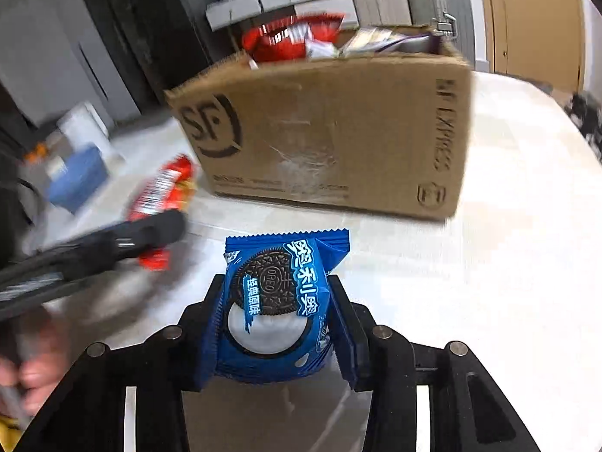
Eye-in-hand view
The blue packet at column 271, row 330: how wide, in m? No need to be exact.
0.04 metres
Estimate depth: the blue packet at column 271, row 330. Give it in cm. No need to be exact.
10 centimetres
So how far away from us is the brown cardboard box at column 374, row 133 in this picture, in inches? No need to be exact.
5 inches
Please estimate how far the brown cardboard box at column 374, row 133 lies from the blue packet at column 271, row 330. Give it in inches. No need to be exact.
4 inches
